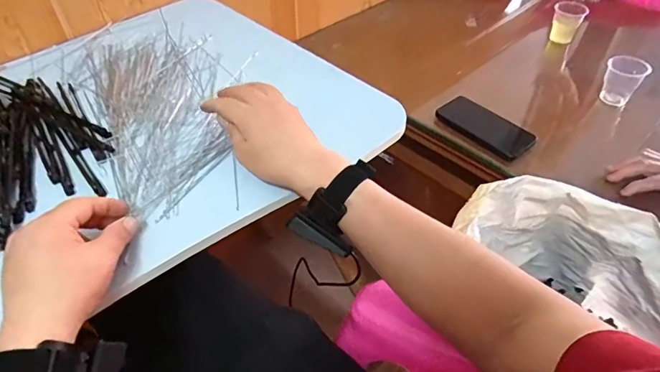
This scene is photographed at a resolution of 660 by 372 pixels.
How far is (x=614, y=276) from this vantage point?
672 mm

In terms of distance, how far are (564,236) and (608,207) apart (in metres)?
0.112

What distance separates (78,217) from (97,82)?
29.7cm

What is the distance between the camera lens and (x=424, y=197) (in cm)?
95.7

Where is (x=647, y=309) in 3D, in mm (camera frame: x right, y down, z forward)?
(464, 180, 650)

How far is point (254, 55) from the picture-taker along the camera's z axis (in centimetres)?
63.0

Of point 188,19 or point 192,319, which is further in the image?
point 188,19

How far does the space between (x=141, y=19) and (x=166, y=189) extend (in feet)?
1.310

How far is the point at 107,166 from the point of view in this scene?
48.1 centimetres

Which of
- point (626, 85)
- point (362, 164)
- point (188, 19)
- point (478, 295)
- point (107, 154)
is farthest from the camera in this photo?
point (626, 85)

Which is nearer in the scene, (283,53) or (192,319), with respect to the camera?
(192,319)

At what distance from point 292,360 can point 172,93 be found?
35.7cm

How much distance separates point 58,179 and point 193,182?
14.1 centimetres

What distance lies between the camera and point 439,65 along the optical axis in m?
1.227

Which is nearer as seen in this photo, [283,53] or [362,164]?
[362,164]

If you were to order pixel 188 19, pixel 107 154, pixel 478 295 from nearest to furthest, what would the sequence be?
pixel 478 295 < pixel 107 154 < pixel 188 19

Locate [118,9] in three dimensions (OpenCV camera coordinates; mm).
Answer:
(-332, -277, 698)

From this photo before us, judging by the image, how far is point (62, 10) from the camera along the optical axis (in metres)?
0.647

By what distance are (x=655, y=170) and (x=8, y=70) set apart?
0.931m

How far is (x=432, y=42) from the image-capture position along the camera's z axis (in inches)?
47.33

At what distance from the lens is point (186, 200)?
0.450m

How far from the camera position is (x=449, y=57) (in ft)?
3.953

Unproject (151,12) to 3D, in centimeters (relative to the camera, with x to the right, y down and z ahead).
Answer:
(-29.6, -28.6, 73.5)
